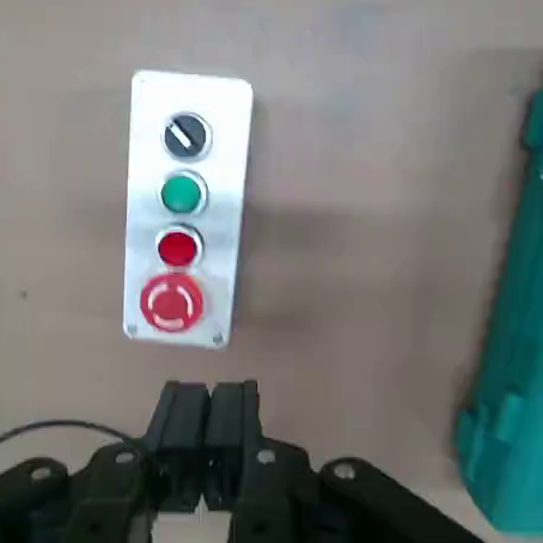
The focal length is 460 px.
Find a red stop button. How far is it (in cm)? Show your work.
Position in the image: (171, 297)
Opposite edges: (140, 302), (202, 302)
Size in pixels = 202 - 140 = 62 px
Real size ~ 3.8 cm
Distance = focal length * real size / size in pixels = 460 * 3.8 / 62 = 28.2 cm
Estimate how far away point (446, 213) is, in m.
0.343
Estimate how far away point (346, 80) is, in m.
0.323
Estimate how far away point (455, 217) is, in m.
0.344
